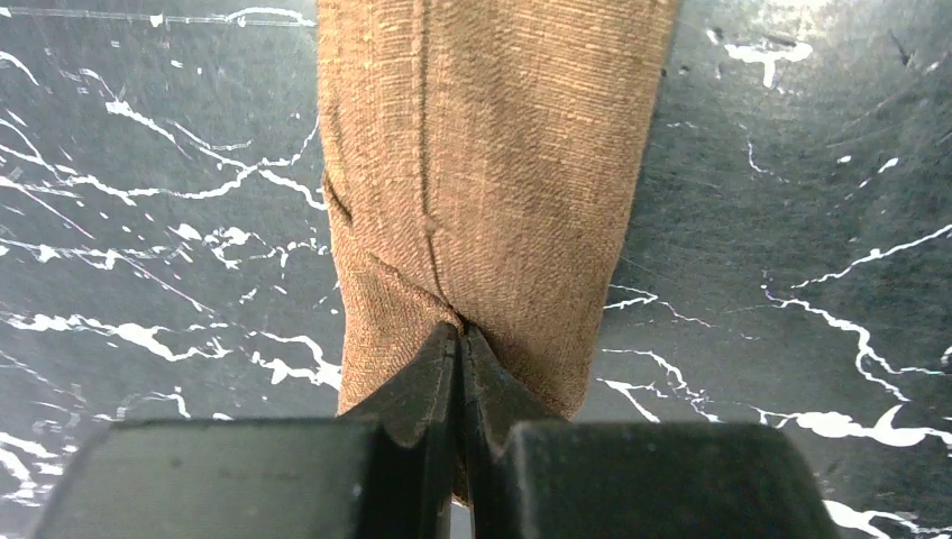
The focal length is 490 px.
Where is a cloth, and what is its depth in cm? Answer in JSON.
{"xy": [487, 94], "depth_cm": 9.5}
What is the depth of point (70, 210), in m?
0.190
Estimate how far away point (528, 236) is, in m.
0.106
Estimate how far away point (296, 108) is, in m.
0.142
